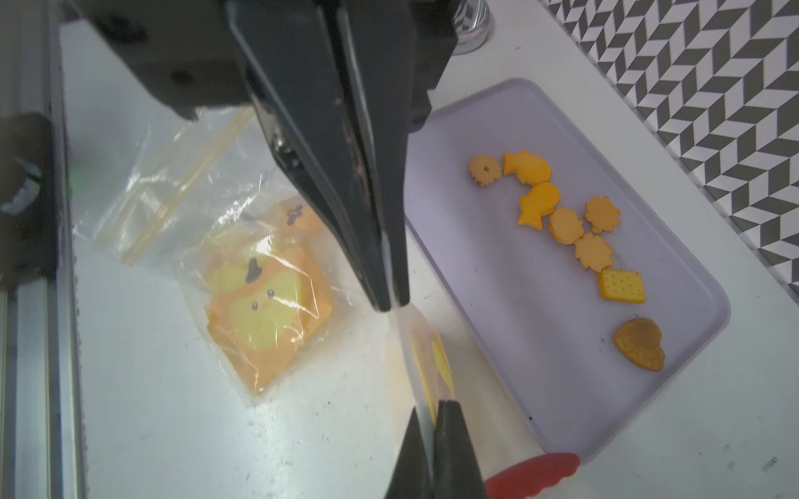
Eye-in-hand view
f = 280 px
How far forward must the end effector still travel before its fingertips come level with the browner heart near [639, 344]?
0.154 m in the pointing direction.
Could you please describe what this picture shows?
A dark gripper holds a clear plastic bag above a white surface, beside another bag and a tray of small biscuit-like pieces.
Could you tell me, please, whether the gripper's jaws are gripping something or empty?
Gripping something.
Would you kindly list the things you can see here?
A dark gripper, clear plastic bags, a lilac tray, small biscuit-like pieces, something red, and a black, white and grey patterned surface.
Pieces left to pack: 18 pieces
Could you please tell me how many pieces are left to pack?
18 pieces
